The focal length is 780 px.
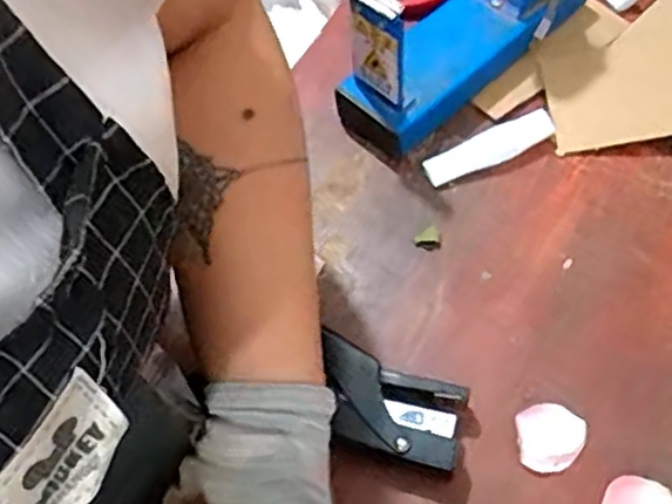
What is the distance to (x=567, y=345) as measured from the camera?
0.464 metres

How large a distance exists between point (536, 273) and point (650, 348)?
8.1cm

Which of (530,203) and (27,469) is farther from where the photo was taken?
(530,203)

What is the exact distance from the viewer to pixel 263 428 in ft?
1.119

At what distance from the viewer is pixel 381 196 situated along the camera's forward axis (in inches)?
20.46

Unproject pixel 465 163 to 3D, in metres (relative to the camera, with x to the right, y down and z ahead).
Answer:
(0.087, -0.059, 0.521)

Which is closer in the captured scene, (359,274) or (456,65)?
(359,274)

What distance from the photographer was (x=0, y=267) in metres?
0.201

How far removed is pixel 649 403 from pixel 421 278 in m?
0.152

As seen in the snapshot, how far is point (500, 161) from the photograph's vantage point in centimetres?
52.6

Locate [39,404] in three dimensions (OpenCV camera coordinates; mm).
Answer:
(-77, 40, 203)

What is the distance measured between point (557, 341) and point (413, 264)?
0.332 ft

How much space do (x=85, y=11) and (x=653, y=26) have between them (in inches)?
18.43

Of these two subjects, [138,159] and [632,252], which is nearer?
[138,159]

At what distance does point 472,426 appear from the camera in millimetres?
438

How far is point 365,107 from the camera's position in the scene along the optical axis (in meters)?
0.524

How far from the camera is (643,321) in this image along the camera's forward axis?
0.466 metres

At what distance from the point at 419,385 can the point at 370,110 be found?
0.194m

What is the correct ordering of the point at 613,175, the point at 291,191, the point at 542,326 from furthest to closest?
the point at 613,175 → the point at 542,326 → the point at 291,191

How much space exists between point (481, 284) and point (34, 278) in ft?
1.065

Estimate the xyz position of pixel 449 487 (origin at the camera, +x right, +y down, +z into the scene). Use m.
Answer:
(0.063, 0.129, 0.425)

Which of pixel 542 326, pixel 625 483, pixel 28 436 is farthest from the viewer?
pixel 542 326

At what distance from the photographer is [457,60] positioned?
556 mm
